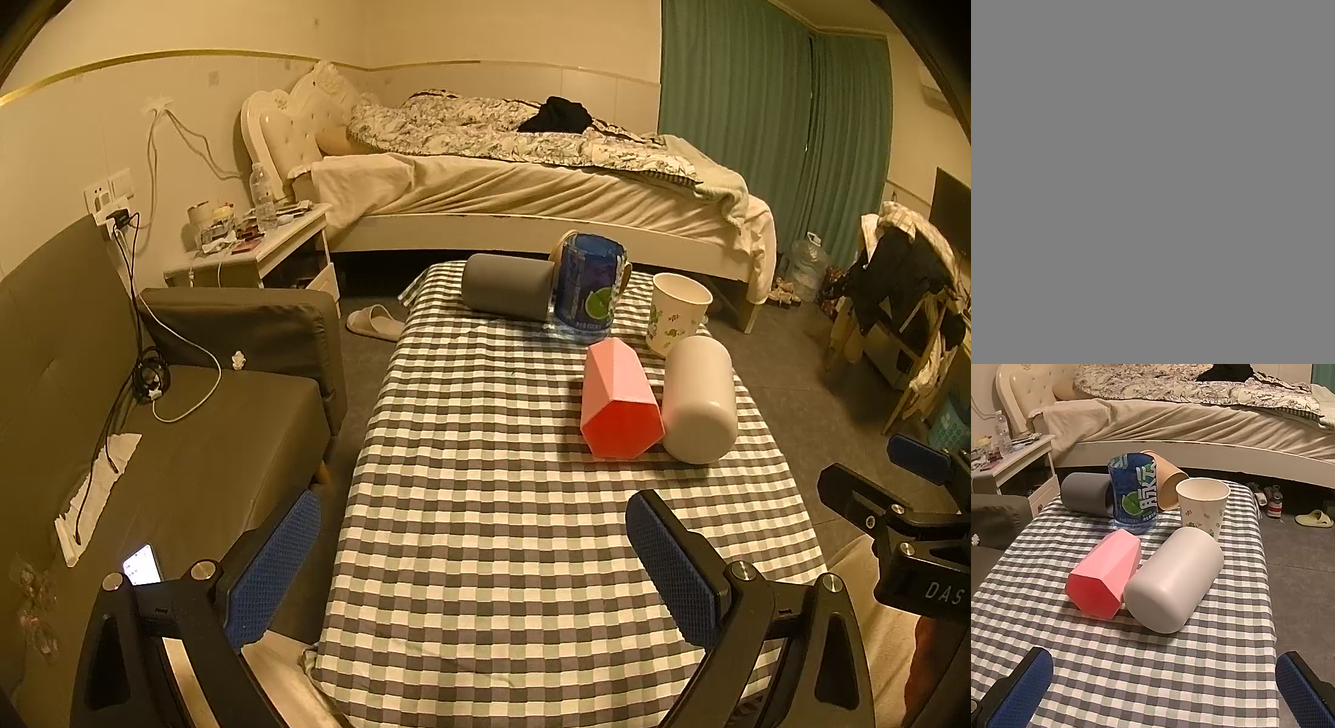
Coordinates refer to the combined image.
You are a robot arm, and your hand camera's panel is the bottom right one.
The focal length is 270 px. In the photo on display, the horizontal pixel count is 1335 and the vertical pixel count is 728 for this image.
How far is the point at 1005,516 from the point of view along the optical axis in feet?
2.303

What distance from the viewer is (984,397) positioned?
3.500 ft

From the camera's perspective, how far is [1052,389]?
4.775ft

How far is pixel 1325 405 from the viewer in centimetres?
110.6

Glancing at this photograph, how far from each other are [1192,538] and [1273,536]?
1087 millimetres

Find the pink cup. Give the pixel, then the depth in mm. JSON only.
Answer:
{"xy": [1105, 579], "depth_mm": 253}

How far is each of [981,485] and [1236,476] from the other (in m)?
1.267

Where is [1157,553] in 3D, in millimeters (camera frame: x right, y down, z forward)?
(5, 8, 270)

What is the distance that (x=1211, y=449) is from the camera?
3.912 ft

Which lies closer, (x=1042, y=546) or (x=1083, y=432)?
(x=1042, y=546)

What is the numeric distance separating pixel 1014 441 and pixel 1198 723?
1.337 metres

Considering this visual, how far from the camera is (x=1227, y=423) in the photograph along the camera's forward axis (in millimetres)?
1118

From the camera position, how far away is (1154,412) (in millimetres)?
1170

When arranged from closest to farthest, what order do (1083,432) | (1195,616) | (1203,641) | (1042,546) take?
(1203,641) → (1195,616) → (1042,546) → (1083,432)

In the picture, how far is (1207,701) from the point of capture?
0.203 m

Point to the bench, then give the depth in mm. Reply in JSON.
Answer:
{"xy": [1147, 698], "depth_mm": 210}

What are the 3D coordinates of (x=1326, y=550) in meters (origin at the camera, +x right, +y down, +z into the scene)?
(0.855, 0.003, 1.128)

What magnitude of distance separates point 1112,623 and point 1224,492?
21.9 cm

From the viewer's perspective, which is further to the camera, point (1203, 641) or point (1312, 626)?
point (1312, 626)
